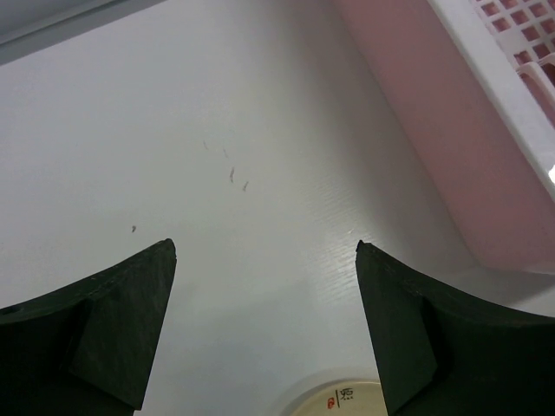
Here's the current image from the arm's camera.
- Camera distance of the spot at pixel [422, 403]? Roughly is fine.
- Approx. 3 inches
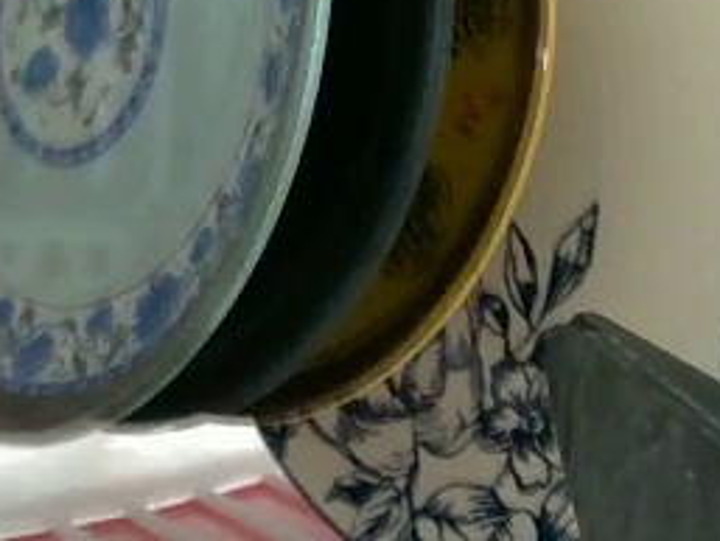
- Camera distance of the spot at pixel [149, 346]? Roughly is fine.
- Approx. 7 inches
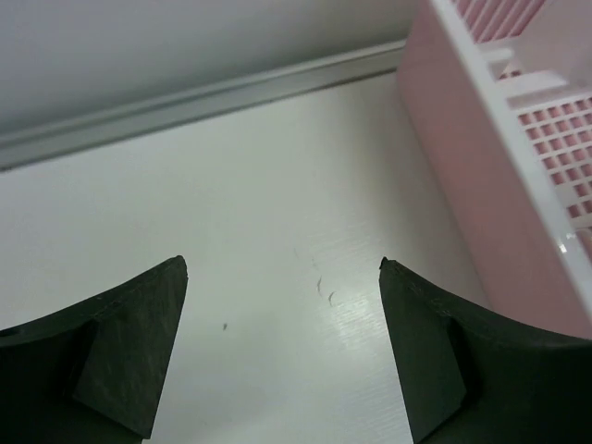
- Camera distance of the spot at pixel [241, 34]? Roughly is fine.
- Approx. 16 inches
